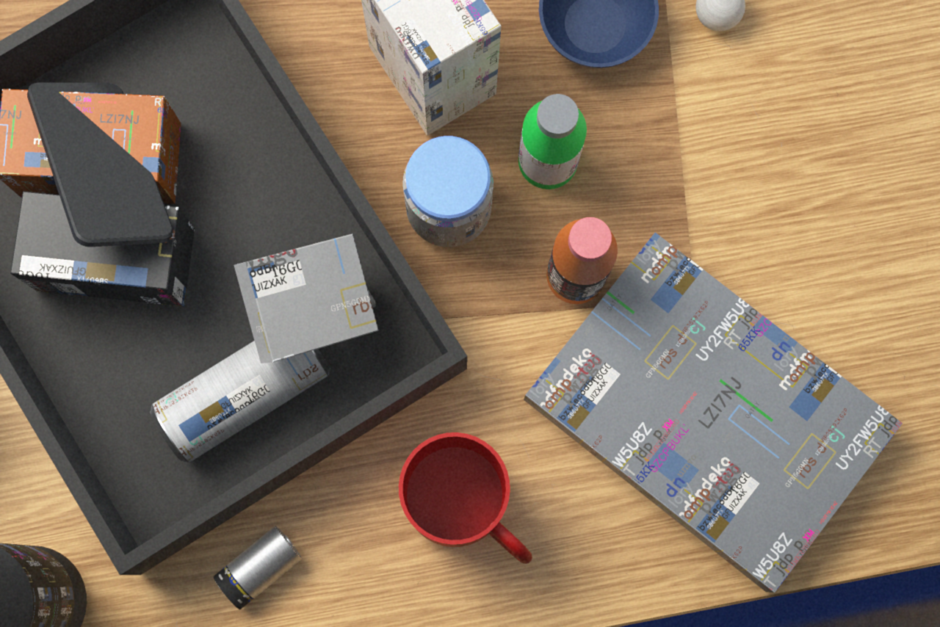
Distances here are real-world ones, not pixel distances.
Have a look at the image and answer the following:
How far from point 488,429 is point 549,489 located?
0.219ft

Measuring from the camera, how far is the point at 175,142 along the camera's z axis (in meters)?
1.251

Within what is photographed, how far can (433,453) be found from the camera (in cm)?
122.9

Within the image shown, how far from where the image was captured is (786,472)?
3.922ft

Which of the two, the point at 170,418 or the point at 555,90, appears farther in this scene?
the point at 555,90

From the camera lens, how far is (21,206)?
1.181m

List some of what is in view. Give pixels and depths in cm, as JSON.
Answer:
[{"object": "box", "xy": [98, 267], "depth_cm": 117.4}, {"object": "battery", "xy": [257, 567], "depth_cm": 118.5}]

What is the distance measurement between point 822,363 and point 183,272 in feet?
1.649

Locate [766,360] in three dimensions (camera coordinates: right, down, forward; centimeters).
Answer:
(22.9, 3.6, 121.0)

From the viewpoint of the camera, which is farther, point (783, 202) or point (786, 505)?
point (783, 202)

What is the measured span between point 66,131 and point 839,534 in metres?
0.670

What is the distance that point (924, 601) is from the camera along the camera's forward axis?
46.18 inches

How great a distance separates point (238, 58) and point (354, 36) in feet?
0.317

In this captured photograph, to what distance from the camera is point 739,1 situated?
126.0cm

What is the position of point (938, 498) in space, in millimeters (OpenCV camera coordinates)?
(368, 145, 1230)

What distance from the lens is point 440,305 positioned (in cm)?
125.0

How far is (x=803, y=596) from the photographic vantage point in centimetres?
156.4
